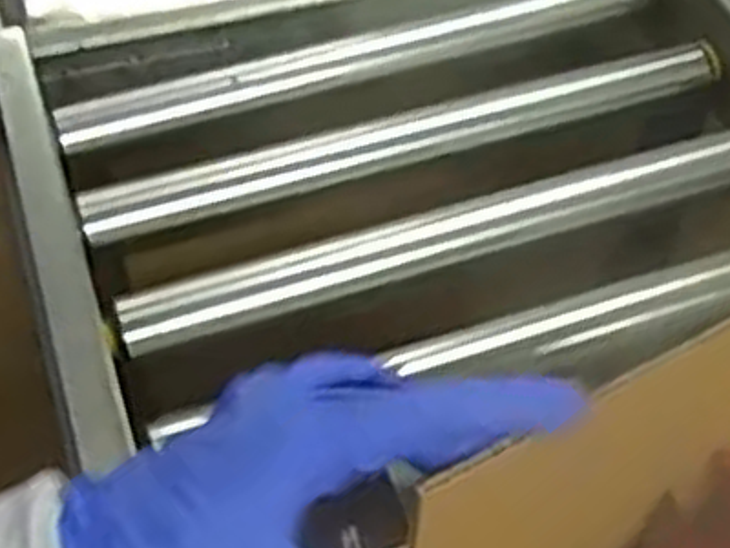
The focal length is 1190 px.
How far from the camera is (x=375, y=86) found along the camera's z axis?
0.948 meters

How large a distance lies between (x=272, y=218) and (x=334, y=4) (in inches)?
9.65

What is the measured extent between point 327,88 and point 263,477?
614 millimetres

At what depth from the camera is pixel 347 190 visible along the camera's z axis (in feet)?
2.846

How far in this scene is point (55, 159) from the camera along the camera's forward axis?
80.7 centimetres

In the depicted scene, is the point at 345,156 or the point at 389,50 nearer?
the point at 345,156

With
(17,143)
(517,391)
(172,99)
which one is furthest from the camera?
(172,99)

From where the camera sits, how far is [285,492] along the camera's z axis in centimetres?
35.0

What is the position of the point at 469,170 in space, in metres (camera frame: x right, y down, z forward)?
(0.080, -0.079, 0.897)

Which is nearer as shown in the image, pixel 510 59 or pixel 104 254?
pixel 104 254

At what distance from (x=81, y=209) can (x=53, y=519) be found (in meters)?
0.474

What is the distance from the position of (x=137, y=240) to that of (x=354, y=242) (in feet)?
0.511

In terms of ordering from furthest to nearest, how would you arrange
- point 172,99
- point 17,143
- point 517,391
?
point 172,99 > point 17,143 > point 517,391

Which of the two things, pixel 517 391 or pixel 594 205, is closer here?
pixel 517 391

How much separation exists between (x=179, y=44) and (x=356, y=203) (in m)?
0.232

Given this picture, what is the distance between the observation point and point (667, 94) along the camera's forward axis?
920mm

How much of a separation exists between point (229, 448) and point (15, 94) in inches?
20.82

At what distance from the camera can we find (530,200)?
2.686 ft

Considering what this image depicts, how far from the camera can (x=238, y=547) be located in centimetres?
34.6

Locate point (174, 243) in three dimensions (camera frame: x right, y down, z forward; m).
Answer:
(-0.134, -0.022, 0.841)

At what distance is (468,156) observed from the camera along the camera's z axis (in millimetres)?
893

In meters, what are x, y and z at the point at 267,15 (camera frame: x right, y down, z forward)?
(-0.083, -0.219, 0.996)

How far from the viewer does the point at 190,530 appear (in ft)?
1.167
